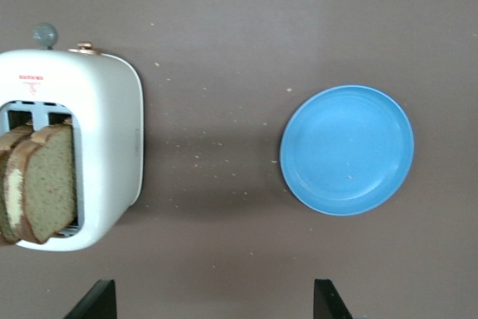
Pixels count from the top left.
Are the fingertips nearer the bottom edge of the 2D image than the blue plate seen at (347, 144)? Yes
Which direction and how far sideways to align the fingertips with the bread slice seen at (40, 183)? Left 6.8 inches
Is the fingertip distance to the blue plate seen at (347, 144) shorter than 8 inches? No
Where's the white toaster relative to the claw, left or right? Left
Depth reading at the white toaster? 13.2 inches
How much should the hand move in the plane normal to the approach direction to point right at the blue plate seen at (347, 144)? Right 7.0 inches, up 2.1 inches
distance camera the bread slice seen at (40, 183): 12.3 inches
